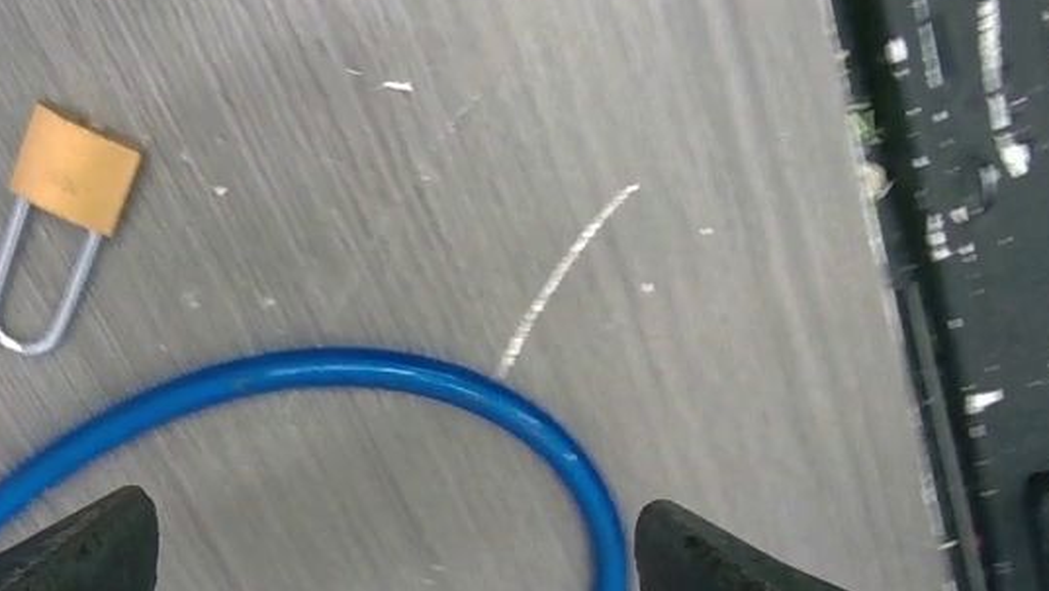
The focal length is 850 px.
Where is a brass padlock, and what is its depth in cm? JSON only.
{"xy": [79, 161], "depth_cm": 22.6}
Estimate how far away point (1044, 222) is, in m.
0.246
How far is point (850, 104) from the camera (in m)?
0.235
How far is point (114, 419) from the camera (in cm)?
25.5
